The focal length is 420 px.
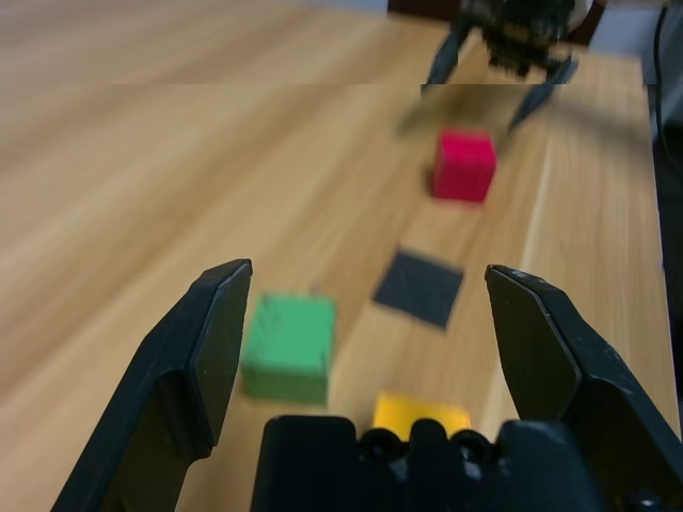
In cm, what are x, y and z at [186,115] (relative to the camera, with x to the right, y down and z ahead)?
(-15.5, -14.3, 41.6)

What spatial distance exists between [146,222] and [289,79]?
0.27 m

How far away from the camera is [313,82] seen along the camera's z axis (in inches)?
18.85

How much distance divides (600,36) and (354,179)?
53.7cm

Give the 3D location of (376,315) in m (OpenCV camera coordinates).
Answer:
(0.021, 0.034, 0.253)

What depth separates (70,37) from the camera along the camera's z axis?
56.5 centimetres

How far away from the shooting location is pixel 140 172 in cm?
34.6

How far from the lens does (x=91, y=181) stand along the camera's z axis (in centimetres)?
33.5

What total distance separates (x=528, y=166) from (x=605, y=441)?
0.34 m

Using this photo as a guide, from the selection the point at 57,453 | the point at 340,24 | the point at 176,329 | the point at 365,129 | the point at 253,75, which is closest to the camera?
the point at 176,329

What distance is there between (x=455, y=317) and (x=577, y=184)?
0.20m

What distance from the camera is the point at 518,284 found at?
10.4 centimetres

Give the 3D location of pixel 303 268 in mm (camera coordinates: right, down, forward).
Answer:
(-25, 6, 277)

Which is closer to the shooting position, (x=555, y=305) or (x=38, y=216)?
(x=555, y=305)

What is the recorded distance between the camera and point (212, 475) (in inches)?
7.33

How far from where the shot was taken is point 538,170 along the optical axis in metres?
0.37

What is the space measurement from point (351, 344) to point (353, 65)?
1.317 feet

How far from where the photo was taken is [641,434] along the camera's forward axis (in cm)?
6.7

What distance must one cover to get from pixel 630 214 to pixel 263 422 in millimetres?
318

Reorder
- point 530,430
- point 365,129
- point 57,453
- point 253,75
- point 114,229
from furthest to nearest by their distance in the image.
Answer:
1. point 253,75
2. point 365,129
3. point 114,229
4. point 57,453
5. point 530,430

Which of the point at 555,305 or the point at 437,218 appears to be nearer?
the point at 555,305

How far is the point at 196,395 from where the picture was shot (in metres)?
0.08

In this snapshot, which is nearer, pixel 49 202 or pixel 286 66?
pixel 49 202
